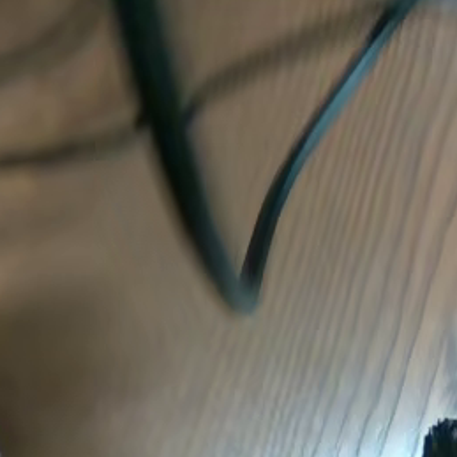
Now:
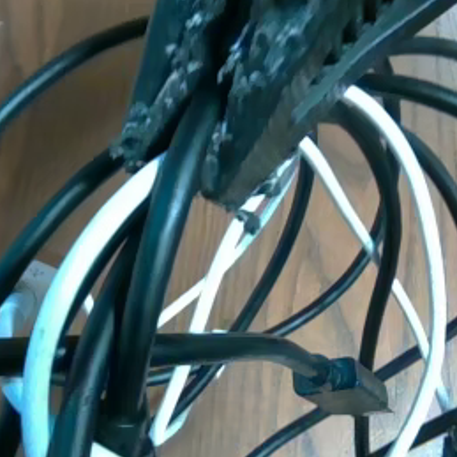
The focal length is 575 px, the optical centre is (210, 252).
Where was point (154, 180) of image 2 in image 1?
moved
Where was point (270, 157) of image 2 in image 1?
moved
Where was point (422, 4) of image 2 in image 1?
moved
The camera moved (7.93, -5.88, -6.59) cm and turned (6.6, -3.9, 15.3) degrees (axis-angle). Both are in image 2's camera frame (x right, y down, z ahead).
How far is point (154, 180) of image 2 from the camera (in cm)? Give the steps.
Match in image 1: it moved, so can't triangulate
Estimated depth ≈ 7.5 cm
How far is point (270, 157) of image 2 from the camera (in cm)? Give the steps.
Match in image 1: it moved, so can't triangulate
Estimated depth ≈ 8.2 cm
